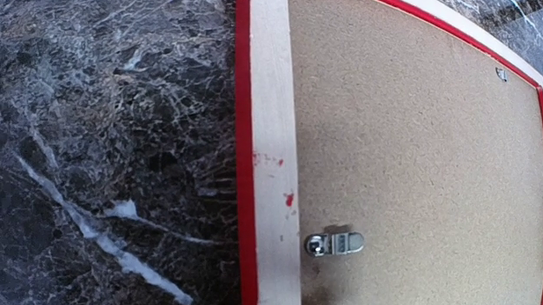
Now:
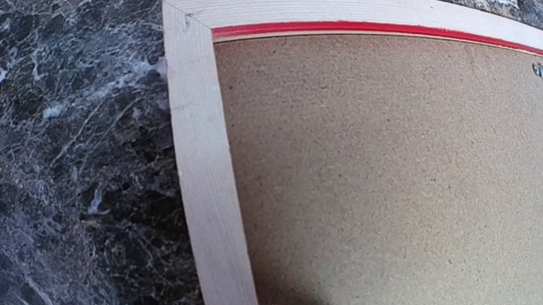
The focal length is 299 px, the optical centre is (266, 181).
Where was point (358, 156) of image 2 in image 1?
[357, 66]
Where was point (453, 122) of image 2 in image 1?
[424, 67]
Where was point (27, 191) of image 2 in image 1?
[61, 45]
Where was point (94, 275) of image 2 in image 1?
[114, 127]
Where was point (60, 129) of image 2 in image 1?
[111, 0]
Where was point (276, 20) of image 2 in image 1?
out of view
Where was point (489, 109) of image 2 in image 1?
[451, 68]
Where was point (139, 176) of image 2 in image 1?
[180, 46]
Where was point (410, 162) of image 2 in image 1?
[393, 82]
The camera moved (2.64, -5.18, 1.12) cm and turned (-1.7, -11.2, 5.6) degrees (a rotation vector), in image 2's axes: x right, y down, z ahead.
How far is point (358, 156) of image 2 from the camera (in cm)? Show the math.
In image 1: (357, 66)
Lens distortion: too large to triangulate
Depth ≈ 10.2 cm
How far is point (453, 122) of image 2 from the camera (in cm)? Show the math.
In image 1: (424, 67)
Lens distortion: too large to triangulate
Depth ≈ 10.9 cm
